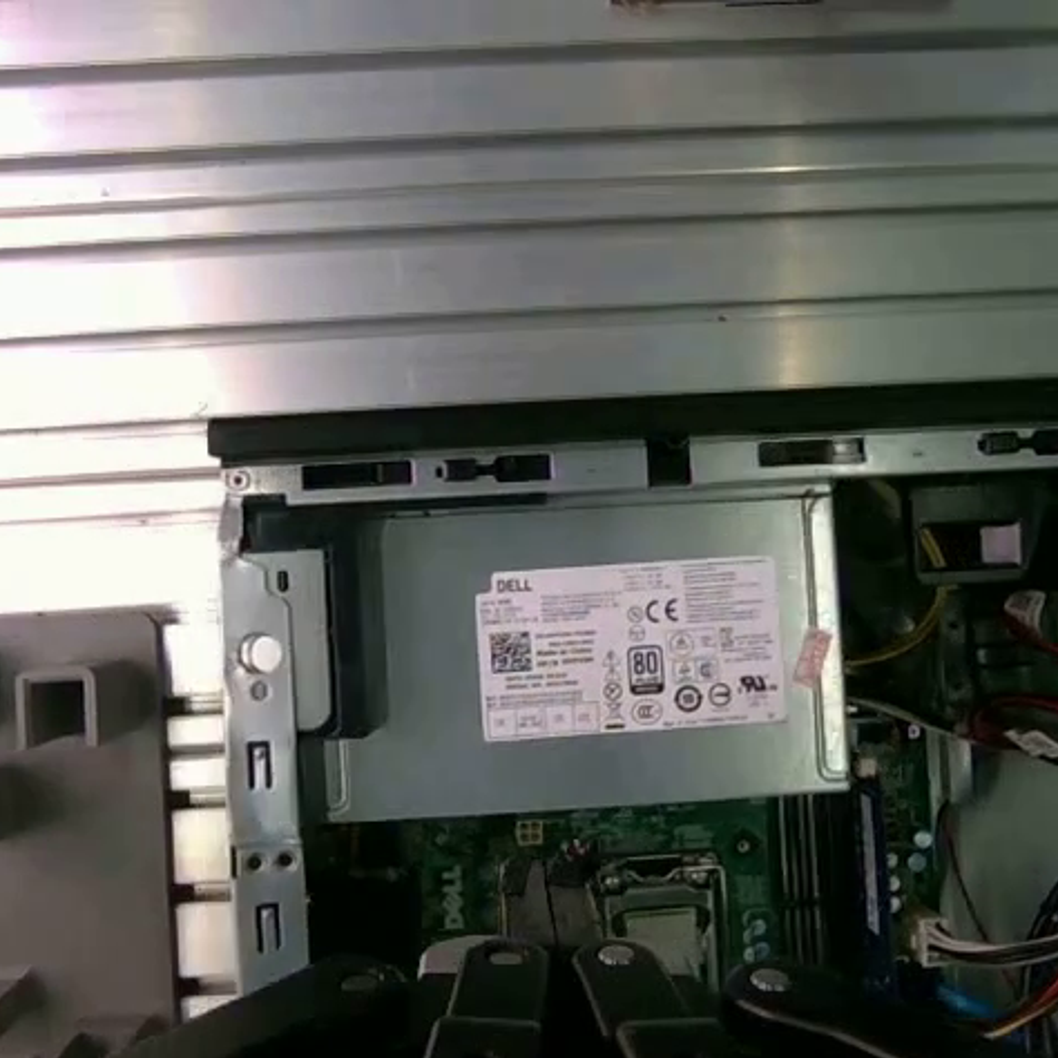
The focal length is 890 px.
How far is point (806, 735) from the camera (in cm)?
22.5
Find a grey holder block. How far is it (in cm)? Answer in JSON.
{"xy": [94, 704], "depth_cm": 33.3}
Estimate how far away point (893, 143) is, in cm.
39.2
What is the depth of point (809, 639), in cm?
22.6
